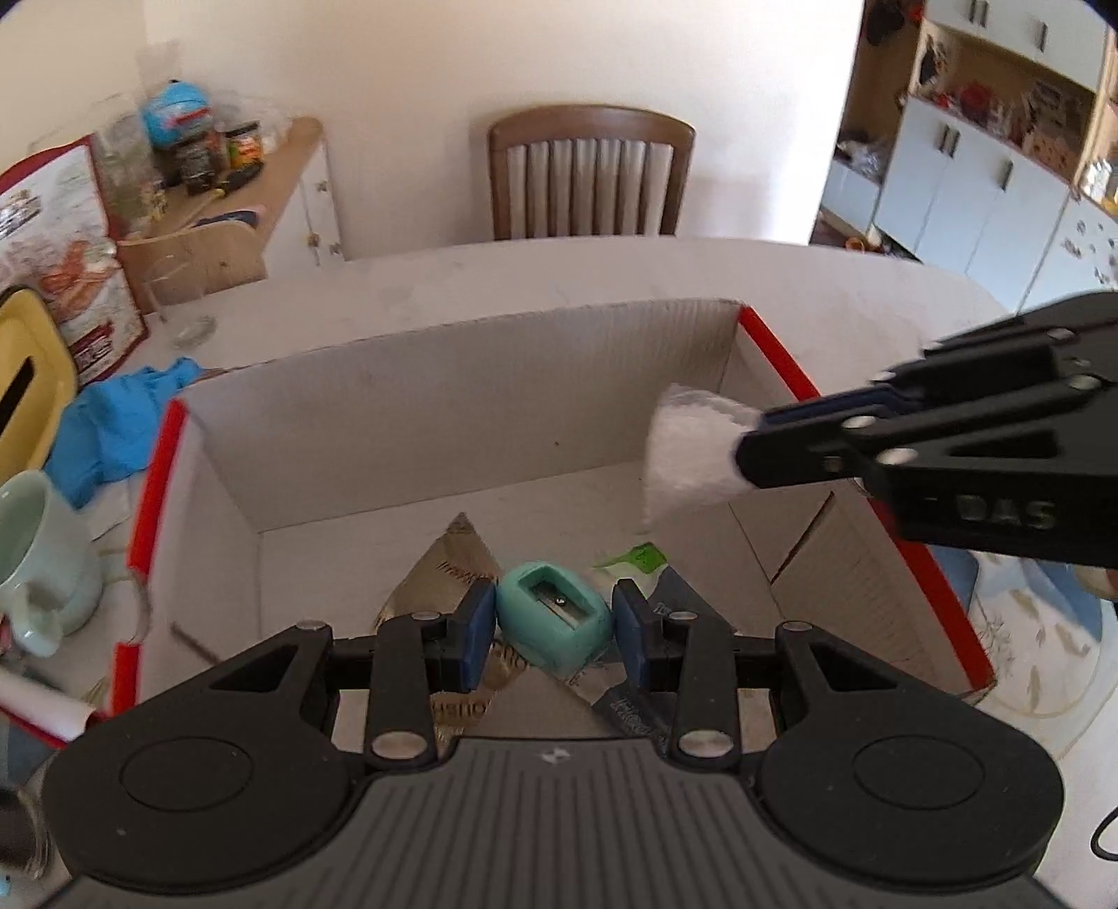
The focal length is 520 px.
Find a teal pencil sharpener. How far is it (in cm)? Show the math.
Position in the image: (555, 619)
Edges: (519, 653), (583, 581)
Span in pixels = sqrt((583 - 519)**2 + (653 - 581)**2) = 96 px
Real span ~ 2.7 cm
Depth = focal length * real span / span in pixels = 520 * 2.7 / 96 = 14.6 cm
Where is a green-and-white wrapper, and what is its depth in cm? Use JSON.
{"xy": [632, 559], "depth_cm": 22.6}
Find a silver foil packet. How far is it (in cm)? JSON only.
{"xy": [454, 566], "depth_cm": 20.7}
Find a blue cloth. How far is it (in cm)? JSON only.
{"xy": [119, 426], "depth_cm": 27.6}
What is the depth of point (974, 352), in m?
0.118
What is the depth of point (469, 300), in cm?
43.3
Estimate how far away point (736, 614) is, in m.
0.252
